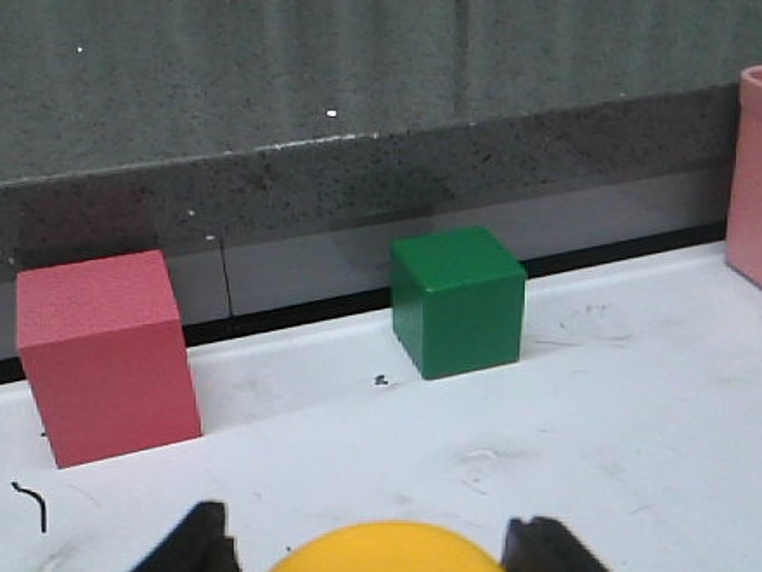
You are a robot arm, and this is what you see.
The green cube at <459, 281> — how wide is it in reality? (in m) Something like 0.063 m.
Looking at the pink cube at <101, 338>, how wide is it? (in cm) I'd put it at 5.8 cm.
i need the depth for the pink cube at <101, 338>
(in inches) Depth: 12.6 in.
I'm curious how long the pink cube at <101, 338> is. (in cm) 8.1 cm or so.
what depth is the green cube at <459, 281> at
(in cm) That's 36.9 cm.
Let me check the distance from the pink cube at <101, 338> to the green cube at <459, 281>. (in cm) approx 15.0 cm
